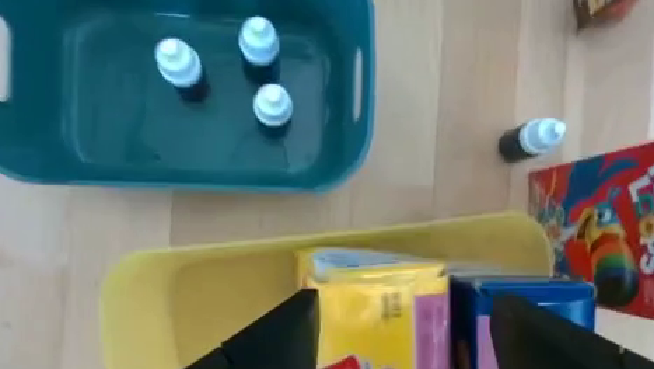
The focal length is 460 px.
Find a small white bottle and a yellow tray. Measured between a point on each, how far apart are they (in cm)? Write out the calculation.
Small white bottle: at (178, 59), depth ≈ 19.6 cm
Yellow tray: at (184, 293), depth ≈ 23.6 cm
Gap across the image ≈ 10.7 cm
Depth gap = 23.6 − 19.6 = 4.0 cm
Total distance = √(gap across the image² + depth gap²) = √(10.7² + 4.0²) = 11.4 cm
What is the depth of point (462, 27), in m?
0.264
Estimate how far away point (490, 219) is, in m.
0.263
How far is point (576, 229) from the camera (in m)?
0.228
